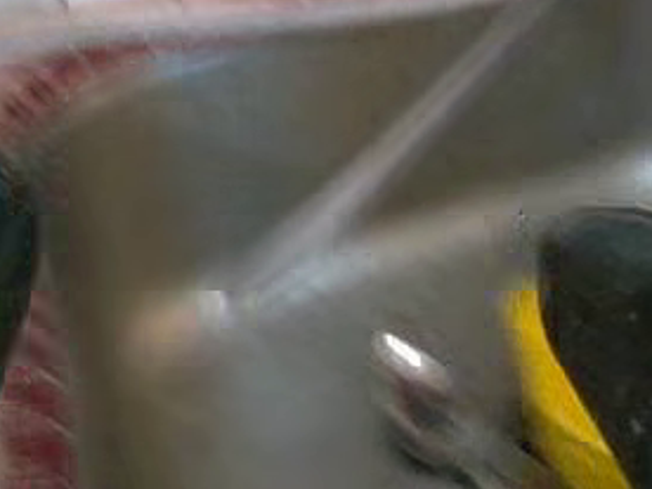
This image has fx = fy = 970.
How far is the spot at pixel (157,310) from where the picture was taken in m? ~0.448 m.
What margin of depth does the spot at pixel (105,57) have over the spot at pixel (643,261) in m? ~0.323 m.
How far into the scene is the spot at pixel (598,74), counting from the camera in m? ~0.505 m.
